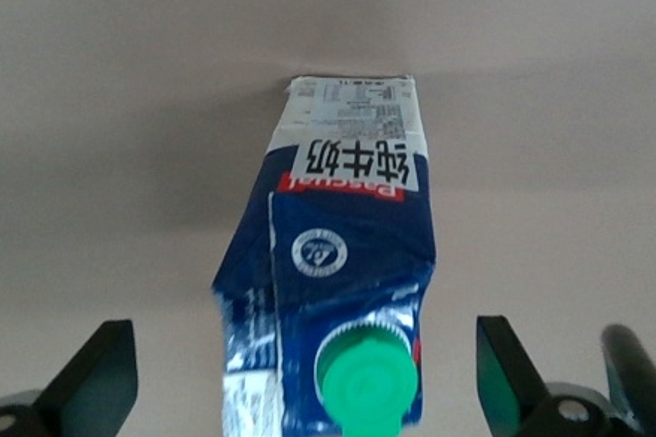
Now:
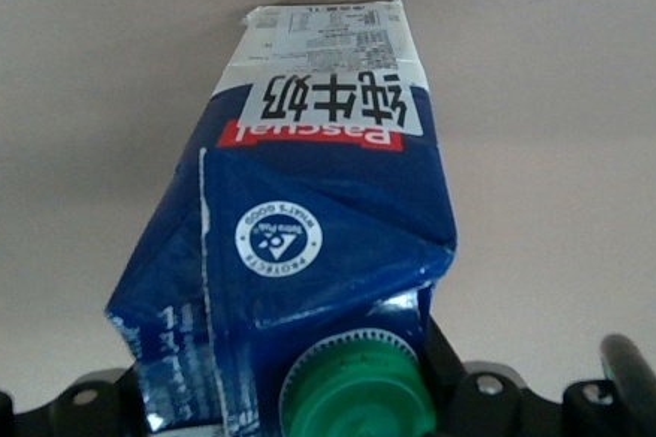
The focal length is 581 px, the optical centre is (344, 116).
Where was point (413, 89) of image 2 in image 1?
[415, 156]
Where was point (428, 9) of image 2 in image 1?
[433, 83]
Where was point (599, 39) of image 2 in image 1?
[574, 112]
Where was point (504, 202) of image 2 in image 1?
[493, 245]
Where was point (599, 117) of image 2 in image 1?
[575, 176]
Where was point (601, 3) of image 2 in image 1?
[576, 83]
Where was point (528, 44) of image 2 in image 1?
[515, 114]
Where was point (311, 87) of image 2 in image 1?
[341, 151]
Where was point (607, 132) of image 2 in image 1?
[581, 189]
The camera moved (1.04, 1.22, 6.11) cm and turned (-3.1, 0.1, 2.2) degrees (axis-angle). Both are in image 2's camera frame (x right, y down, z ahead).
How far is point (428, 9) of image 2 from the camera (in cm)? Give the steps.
Same point in image 1: (433, 83)
Lens distortion: small
Without the rotation = (433, 83) rotated by (3.1, -0.1, -2.2) degrees = (430, 48)
Shift in y = 48 - 9 = 39 px
Pixels from centre = 48 - 116 = -68 px
Depth = (focal length · move down - pixels from centre · move ahead) / shift = (581 · 1.22 - (-68) · 6.11) / 39 = (708.82 - (-415.48)) / 39 = 1124.3 / 39 = 28.8 cm
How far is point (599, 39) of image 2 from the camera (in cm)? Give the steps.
Same point in image 1: (574, 112)
Lens distortion: small
Without the rotation = (574, 112) rotated by (3.1, -0.1, -2.2) degrees = (572, 72)
Shift in y = 72 - 39 = 33 px
Pixels from centre = 72 - 116 = -44 px
Depth = (focal length · move down - pixels from centre · move ahead) / shift = (581 · 1.22 - (-44) · 6.11) / 33 = (708.82 - (-268.84)) / 33 = 977.66 / 33 = 29.6 cm
